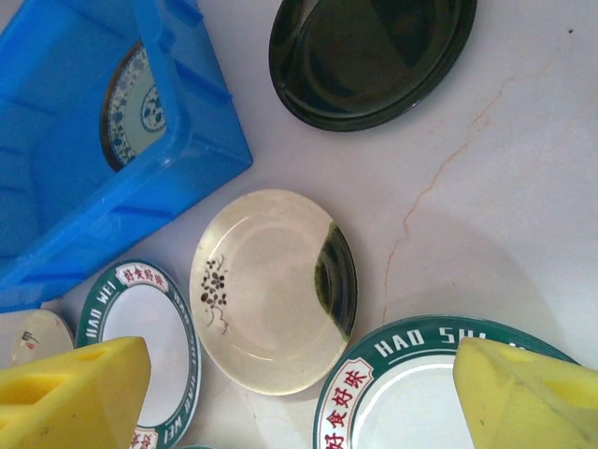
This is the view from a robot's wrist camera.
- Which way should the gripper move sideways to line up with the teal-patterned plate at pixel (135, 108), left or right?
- left
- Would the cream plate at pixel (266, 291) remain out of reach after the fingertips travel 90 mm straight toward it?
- yes
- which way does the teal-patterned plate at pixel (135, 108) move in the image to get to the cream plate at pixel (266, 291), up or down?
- down
